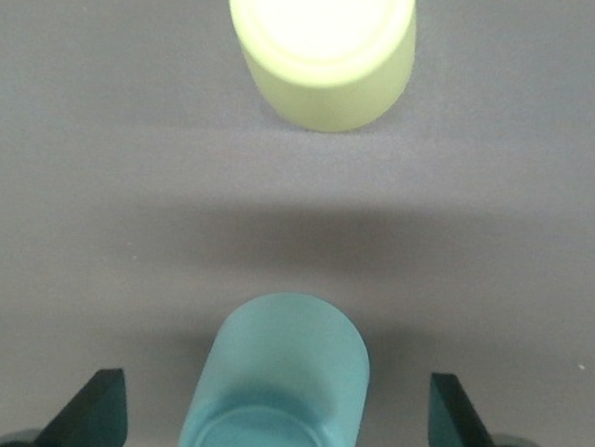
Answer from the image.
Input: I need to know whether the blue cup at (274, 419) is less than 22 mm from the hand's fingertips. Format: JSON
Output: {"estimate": true}
